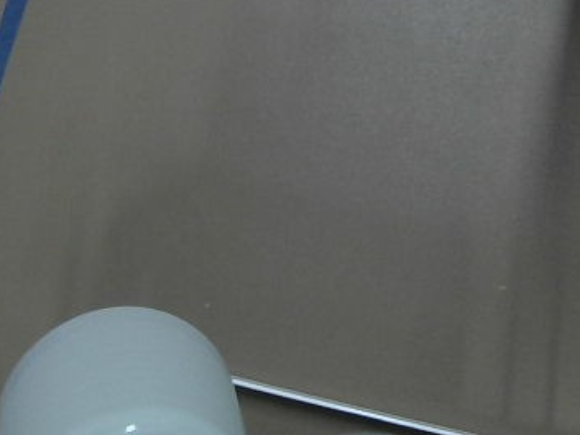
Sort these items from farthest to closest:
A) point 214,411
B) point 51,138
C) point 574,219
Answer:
point 51,138
point 574,219
point 214,411

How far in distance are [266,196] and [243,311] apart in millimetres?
52

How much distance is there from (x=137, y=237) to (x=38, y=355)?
132mm

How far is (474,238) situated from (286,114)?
10.1cm

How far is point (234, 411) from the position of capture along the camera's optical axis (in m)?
0.204

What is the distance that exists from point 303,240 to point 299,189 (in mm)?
23

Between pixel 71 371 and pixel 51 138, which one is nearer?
pixel 71 371

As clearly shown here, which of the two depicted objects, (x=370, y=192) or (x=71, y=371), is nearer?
(x=71, y=371)

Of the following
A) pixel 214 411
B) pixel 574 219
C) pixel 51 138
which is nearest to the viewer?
pixel 214 411

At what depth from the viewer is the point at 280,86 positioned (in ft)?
1.144

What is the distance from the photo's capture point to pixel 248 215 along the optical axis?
34.1 cm

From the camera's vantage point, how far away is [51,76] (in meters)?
0.357

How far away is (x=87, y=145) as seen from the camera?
35.1 cm

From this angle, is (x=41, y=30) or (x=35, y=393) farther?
(x=41, y=30)

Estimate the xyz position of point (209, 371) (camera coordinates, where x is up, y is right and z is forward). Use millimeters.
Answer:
(-42, -22, 210)

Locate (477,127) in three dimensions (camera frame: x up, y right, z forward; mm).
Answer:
(41, 84, 339)

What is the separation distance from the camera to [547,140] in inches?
13.24

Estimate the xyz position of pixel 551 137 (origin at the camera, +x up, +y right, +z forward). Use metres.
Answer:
(0.036, 0.117, 0.336)

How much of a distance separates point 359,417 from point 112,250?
0.131m

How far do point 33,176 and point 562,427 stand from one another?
0.258m

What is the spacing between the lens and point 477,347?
326mm

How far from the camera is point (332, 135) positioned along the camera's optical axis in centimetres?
34.4

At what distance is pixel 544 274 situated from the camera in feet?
1.077
